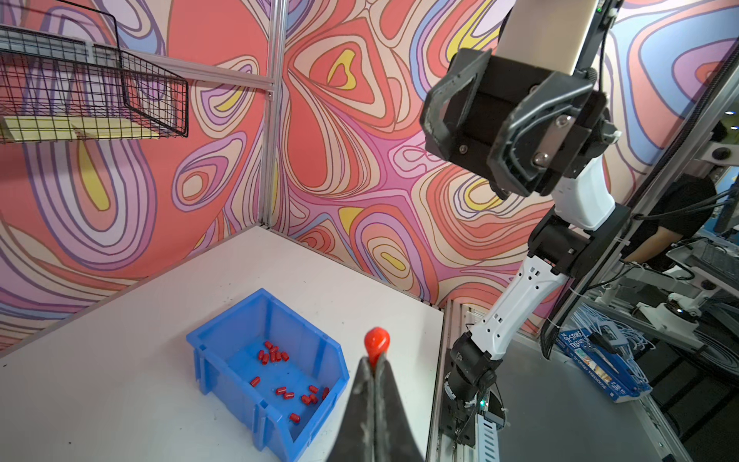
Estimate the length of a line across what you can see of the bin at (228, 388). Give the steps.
Actual size ≈ 25.5 cm
Opposite edges: (203, 325), (327, 418)
Size in the image = √((327 − 203)² + (418 − 325)²) = 155 px
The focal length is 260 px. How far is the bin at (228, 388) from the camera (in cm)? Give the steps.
Distance = focal length × actual size ÷ size in the image = 260 × 25.5 ÷ 155 = 42.8 cm
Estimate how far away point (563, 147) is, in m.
0.173
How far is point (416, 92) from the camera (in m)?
0.685
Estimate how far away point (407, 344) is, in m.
0.660
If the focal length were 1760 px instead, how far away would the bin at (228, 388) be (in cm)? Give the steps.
Distance = focal length × actual size ÷ size in the image = 1760 × 25.5 ÷ 155 = 289.5 cm
